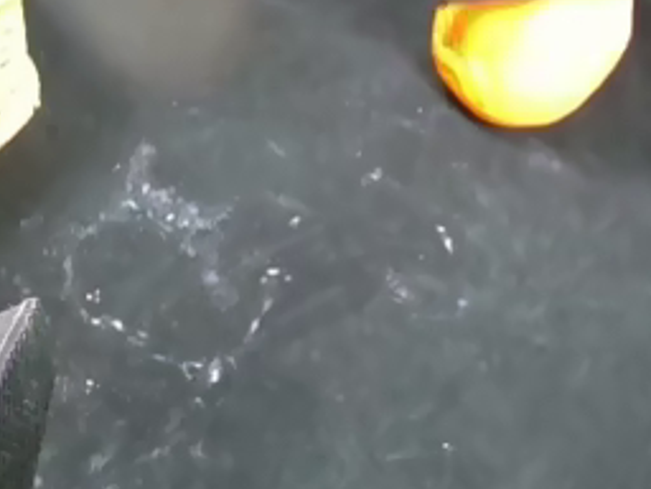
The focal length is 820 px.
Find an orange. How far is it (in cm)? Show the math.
Pixel: (527, 52)
Edges: (437, 71), (622, 52)
Size in pixels = sqrt((622 - 437)^2 + (71 - 52)^2) = 186 px
True size: about 6.9 cm
Depth = focal length * true size / size in pixels = 820 * 6.9 / 186 = 30.4 cm
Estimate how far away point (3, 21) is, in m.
0.257
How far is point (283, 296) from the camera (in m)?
0.292
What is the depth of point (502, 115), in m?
0.326
